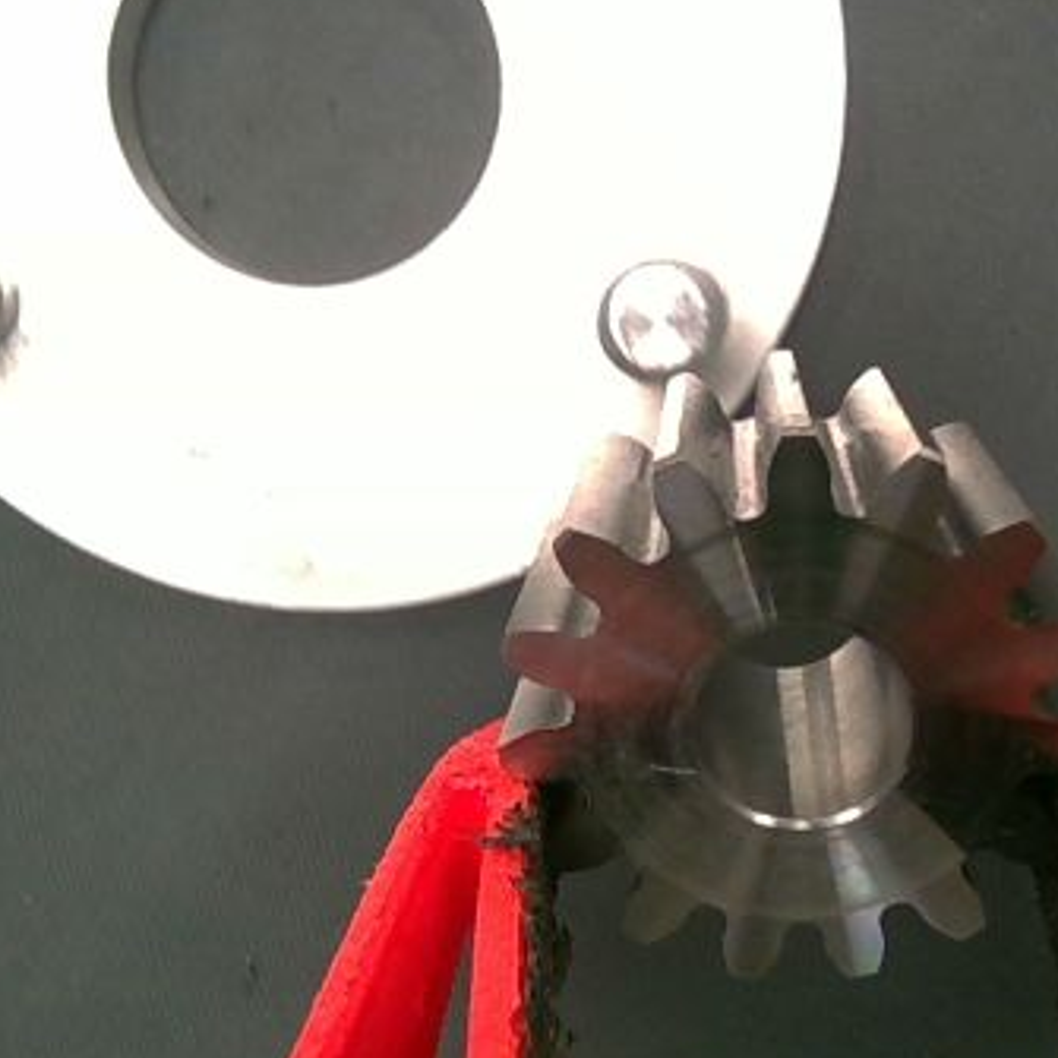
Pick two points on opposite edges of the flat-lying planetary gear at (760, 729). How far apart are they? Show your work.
Physical size ≈ 4.3 cm
Edges: (626, 926), (965, 431)
Size in the image = √((965 - 626)² + (926 - 431)²) = 600 px
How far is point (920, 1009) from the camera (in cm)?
18.2
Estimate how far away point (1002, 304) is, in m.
0.165
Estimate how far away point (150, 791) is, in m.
0.176
